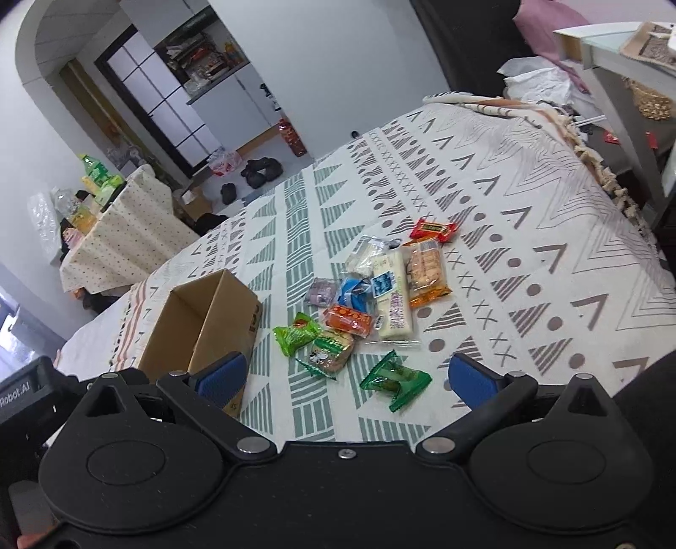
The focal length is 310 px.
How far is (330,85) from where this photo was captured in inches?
54.13

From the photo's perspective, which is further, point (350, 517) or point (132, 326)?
point (132, 326)

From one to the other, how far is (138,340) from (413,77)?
65.24 inches

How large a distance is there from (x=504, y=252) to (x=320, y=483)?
1.143ft

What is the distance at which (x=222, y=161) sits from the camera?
2405mm

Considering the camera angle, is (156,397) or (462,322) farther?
(462,322)

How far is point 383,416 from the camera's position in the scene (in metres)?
0.295

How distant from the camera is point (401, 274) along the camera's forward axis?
1.176 feet

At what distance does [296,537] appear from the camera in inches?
1.35

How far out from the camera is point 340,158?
68.1 cm

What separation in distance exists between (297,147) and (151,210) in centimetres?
117.1

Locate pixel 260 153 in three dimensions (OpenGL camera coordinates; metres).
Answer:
(-0.712, 1.032, -2.405)

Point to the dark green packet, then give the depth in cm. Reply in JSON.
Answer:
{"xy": [397, 380], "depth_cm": 27.9}

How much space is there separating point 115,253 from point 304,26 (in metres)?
1.274

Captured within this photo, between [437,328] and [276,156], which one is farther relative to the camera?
[276,156]

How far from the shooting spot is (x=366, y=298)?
389 mm

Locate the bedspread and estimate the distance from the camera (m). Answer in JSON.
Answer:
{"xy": [528, 203], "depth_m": 0.355}

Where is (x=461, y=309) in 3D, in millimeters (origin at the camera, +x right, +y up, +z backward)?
(124, -34, -323)

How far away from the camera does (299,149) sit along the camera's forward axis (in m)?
1.901
